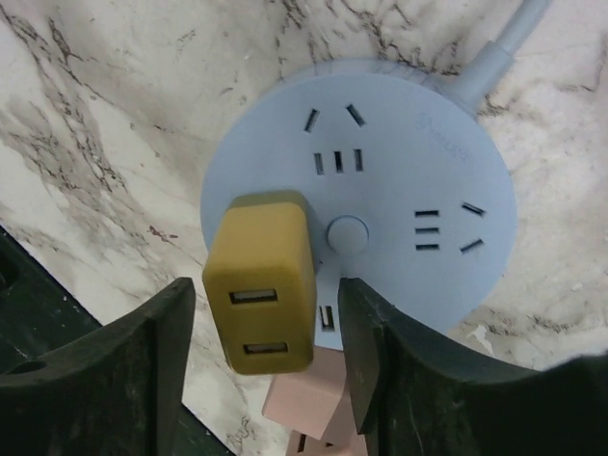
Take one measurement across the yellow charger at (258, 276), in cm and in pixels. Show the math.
True size: about 5.6 cm
Edge pixels: (248, 195), (270, 373)
Apparent size = sqrt((270 - 248)^2 + (373 - 195)^2) = 179 px
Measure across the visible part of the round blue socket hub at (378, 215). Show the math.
True size: about 10.3 cm
Edge pixels: (256, 103), (477, 305)
Apparent size = sqrt((477 - 256)^2 + (305 - 103)^2) = 299 px
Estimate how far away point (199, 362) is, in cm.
23.6
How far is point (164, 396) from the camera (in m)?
0.11
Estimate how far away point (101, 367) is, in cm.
7.2
